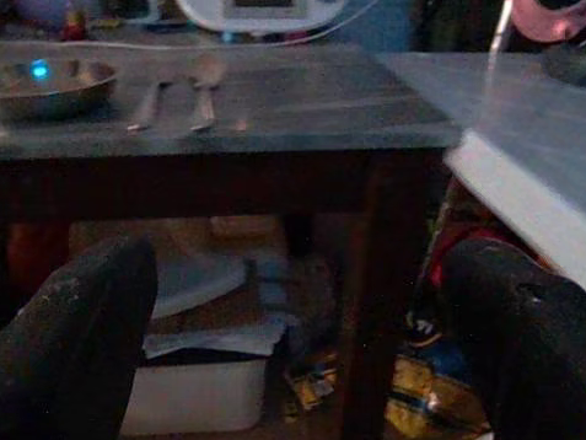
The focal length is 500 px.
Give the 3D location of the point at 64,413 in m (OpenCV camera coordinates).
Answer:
(-0.029, 0.024, 0.060)

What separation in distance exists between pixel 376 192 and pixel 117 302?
15.05 inches

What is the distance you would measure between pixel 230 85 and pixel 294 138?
6.31 inches

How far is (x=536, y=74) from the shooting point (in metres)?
0.580

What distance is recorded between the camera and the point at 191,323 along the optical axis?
0.824 metres

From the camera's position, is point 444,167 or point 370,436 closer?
point 444,167

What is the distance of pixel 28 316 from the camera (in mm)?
65

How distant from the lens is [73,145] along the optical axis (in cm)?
38.2

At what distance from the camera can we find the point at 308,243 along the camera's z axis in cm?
102.4

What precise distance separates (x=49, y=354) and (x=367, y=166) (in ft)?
1.258

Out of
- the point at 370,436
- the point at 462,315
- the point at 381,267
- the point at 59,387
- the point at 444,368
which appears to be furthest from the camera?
the point at 444,368

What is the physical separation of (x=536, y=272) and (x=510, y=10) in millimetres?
704

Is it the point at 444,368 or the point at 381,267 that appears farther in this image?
the point at 444,368

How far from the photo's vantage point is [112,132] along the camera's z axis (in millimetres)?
399

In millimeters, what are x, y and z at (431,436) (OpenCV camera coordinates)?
(216, 339, 773)

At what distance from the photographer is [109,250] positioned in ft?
0.275

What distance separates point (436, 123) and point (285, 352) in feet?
1.956

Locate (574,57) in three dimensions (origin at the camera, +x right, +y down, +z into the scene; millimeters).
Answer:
(297, -172, 542)

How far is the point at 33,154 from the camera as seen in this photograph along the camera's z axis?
0.381m

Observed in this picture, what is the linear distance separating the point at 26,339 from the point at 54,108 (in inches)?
15.55

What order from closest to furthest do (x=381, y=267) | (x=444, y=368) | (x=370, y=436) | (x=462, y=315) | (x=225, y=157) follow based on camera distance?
(x=462, y=315) < (x=225, y=157) < (x=381, y=267) < (x=370, y=436) < (x=444, y=368)

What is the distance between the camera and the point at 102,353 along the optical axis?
70 mm

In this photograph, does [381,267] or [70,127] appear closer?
[70,127]
